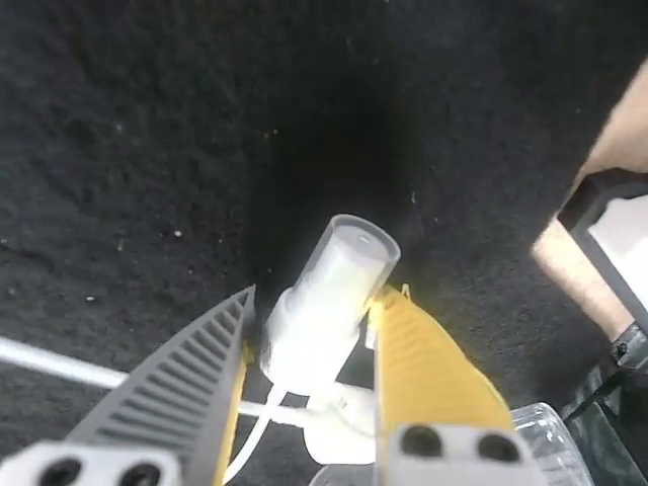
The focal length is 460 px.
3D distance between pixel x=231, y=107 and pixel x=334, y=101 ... 2.1 centimetres
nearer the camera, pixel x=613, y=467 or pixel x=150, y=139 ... pixel x=150, y=139
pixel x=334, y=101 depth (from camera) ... 9.5 centimetres
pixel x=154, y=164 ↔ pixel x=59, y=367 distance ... 7.7 centimetres
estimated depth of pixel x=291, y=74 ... 9.2 centimetres
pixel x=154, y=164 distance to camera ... 10.2 centimetres
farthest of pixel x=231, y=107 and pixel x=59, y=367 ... pixel x=59, y=367
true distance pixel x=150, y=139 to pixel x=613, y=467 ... 18.0 centimetres
